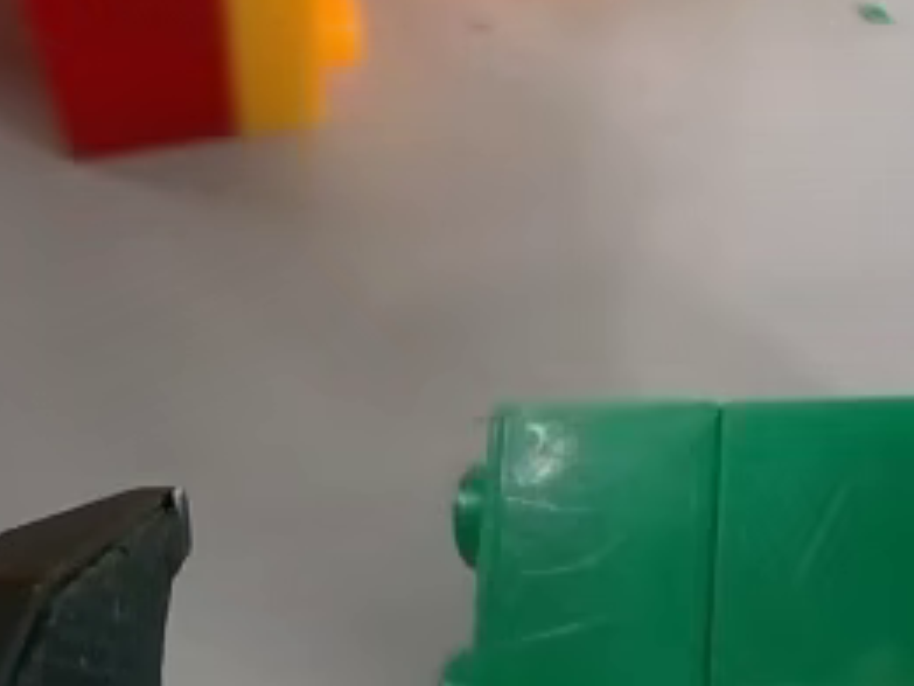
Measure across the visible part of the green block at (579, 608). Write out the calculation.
True size ≈ 1.8 cm
Endpoints: (479, 604), (710, 614)
Size in pixels = √((710 - 479)² + (614 - 604)²) = 231 px
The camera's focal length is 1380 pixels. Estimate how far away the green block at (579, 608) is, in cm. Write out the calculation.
Depth = focal length × true size / size in pixels = 1380 × 1.8 / 231 = 10.8 cm
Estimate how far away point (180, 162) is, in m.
0.157
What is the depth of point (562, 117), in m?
0.165
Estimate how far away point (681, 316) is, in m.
0.156
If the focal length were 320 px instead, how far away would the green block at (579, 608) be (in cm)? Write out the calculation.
Depth = focal length × true size / size in pixels = 320 × 1.8 / 231 = 2.5 cm
